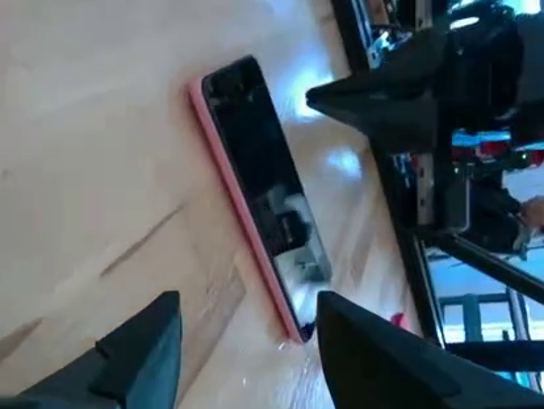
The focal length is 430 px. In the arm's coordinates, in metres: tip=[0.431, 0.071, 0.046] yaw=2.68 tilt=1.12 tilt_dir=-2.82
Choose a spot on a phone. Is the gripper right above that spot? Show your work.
Phone: pixel (229, 92)
Where the gripper would land: (133, 328)
Offset right in the picture ≈ 0.036 m
Offset up in the picture ≈ 0.106 m
Picture right, in the arm's axes = (cos(yaw), sin(yaw)) = (cos(2.68), sin(2.68)) = (-0.895, 0.445)
Picture up, in the arm's axes = (-sin(yaw), cos(yaw)) = (-0.445, -0.895)
Move = offset right * picture right + offset up * picture up = 0.036 * (-0.895, 0.445) + 0.106 * (-0.445, -0.895) = (-0.079, -0.079) m
Goal = tip + move = (0.431, 0.071) + (-0.079, -0.079) = (0.352, -0.008) m
Distance to move = sqrt((-0.079)^2 + (-0.079)^2) = 0.112 m
Lined up (within 0.02 m)? 0.112 >= 0.02, so no
